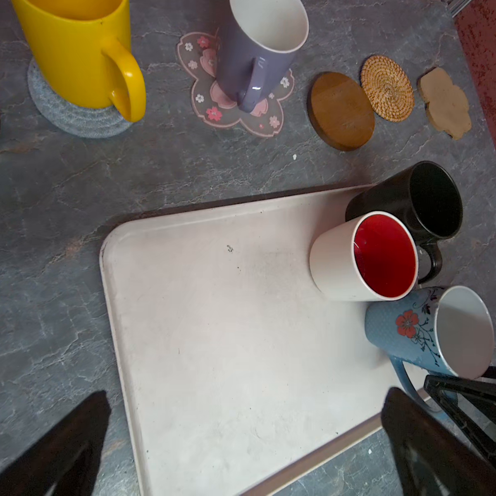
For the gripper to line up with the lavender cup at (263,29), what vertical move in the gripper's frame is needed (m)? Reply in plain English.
0.153 meters up in the wrist view.

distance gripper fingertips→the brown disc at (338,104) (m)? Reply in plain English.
The brown disc at (338,104) is 0.404 meters away.

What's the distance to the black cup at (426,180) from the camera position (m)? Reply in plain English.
Roughly 0.323 meters from the viewpoint.

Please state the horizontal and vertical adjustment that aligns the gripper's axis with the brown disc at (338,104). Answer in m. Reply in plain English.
Move the gripper 0.132 meters right and 0.077 meters up.

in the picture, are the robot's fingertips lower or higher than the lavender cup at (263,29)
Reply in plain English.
The robot's fingertips are lower in the picture.

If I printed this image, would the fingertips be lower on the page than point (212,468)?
No.

